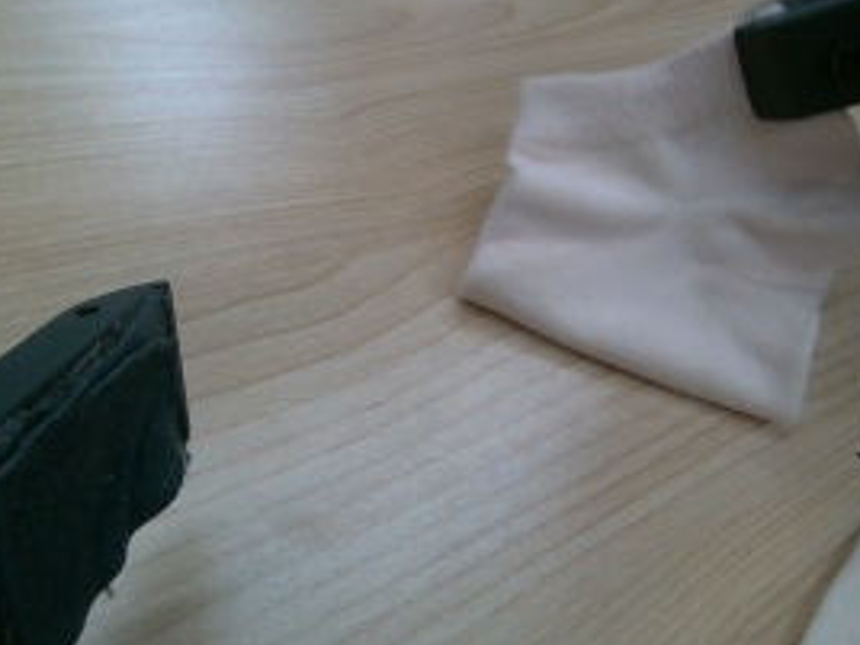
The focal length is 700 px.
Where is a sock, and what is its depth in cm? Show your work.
Location: (685, 213)
Opposite edges: (514, 136), (836, 265)
Span in pixels = √((836 − 514)² + (265 − 136)²) = 347 px
Physical span ≈ 8.5 cm
Distance = focal length × physical span ÷ span in pixels = 700 × 8.5 ÷ 347 = 17.1 cm
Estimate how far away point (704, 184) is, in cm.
16.6
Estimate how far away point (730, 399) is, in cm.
16.0
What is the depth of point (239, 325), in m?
0.142
